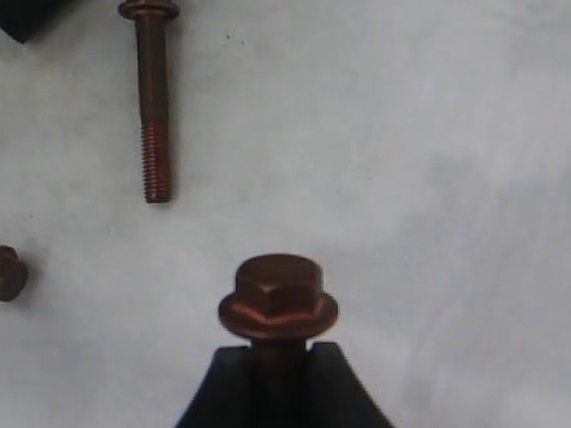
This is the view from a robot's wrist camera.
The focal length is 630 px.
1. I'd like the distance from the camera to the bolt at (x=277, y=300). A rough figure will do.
Roughly 10 centimetres.
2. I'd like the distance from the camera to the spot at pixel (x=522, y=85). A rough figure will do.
Roughly 21 centimetres.
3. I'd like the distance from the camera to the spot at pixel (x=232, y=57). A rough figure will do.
Roughly 22 centimetres.
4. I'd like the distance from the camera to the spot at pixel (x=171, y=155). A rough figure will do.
Roughly 22 centimetres.
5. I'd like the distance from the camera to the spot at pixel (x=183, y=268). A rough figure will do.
Roughly 22 centimetres.
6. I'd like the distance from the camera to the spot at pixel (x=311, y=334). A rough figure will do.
Roughly 10 centimetres.
